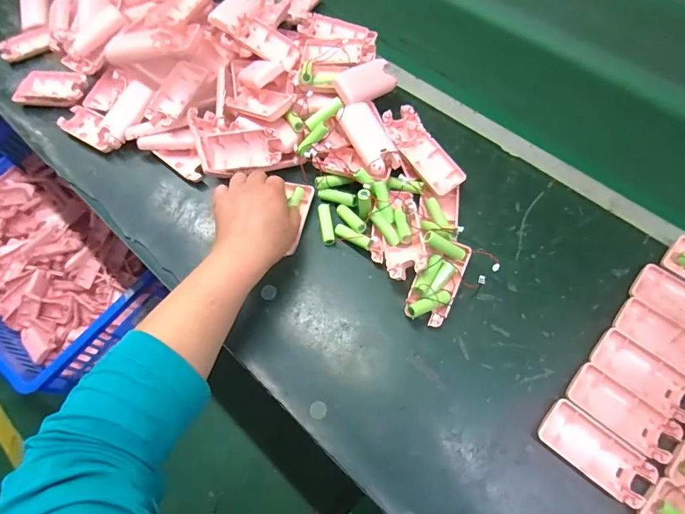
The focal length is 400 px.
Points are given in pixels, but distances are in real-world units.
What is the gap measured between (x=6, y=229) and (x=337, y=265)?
1075mm

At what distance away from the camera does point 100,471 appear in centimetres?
27.8

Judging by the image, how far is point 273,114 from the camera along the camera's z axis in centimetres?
48.2

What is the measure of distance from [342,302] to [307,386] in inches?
3.84

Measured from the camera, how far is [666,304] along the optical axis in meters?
0.43

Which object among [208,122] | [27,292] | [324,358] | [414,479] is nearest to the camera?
[414,479]

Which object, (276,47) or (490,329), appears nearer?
(490,329)

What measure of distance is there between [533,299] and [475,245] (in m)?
0.09

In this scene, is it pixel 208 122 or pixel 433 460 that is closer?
pixel 433 460

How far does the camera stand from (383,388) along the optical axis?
411mm

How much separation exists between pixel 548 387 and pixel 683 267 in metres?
0.21

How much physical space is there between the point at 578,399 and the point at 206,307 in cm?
36.5

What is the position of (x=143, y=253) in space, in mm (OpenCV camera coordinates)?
(-241, -5, 489)

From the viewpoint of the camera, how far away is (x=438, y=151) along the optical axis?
1.619 feet

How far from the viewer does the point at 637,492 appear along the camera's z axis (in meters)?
0.36

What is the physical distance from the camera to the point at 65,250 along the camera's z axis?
101.1 cm

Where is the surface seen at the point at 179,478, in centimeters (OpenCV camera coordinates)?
(-38.3, 52.0, 94.9)

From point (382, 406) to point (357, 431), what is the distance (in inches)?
1.34

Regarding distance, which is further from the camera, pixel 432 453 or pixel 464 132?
pixel 464 132

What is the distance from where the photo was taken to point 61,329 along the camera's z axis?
0.93 m

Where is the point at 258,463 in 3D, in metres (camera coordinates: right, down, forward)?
(-0.207, 0.505, 0.989)

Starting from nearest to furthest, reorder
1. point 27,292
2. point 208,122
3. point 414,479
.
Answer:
point 414,479 < point 208,122 < point 27,292

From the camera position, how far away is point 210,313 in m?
0.36
